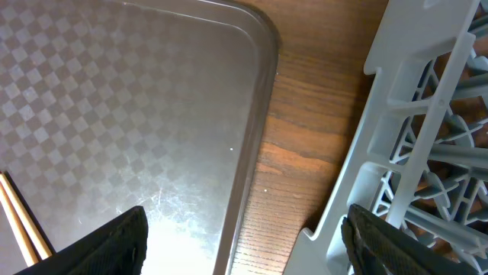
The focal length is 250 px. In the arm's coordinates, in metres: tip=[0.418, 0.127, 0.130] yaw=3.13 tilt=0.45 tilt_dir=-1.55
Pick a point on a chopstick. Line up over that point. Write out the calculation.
Chopstick: pixel (33, 232)
Where the gripper would land: (244, 176)
Error right in the picture ≈ -0.200 m
Error up in the picture ≈ -0.055 m
Picture right, in the arm's axes = (cos(yaw), sin(yaw)) = (cos(3.13), sin(3.13)) = (-1.000, 0.012)
Picture up, in the arm's axes = (-sin(yaw), cos(yaw)) = (-0.012, -1.000)
Move = error right × picture right + error up × picture up = -0.200 × (-1.000, 0.012) + (-0.055) × (-0.012, -1.000) = (0.201, 0.053) m
Goal = tip + move = (0.418, 0.127) + (0.201, 0.053) = (0.619, 0.180) m
Distance to move = √(0.201² + 0.053²) = 0.208 m
Already lined up (within 0.02 m)? 0.208 ≥ 0.02, so no
